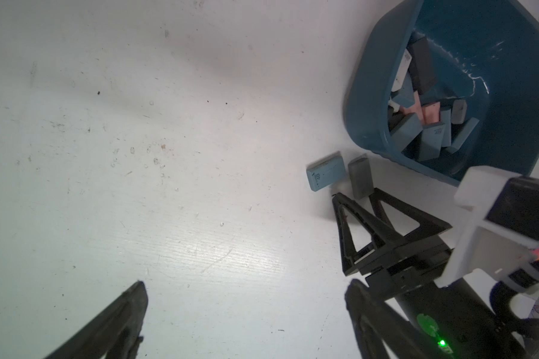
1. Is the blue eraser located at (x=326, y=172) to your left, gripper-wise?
nope
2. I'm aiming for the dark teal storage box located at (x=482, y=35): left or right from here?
Right!
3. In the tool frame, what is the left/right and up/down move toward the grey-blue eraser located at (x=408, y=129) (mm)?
You'd go 188 mm to the right and 28 mm up.
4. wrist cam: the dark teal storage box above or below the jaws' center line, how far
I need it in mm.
Offset is 118 mm up.
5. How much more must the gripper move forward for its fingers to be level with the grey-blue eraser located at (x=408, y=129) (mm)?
About 173 mm, forward only.
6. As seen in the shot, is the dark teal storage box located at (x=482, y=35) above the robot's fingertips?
Yep.
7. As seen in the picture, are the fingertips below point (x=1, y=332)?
Nope.
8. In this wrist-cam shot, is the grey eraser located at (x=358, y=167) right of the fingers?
yep
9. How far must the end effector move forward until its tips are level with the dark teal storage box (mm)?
Still 197 mm.
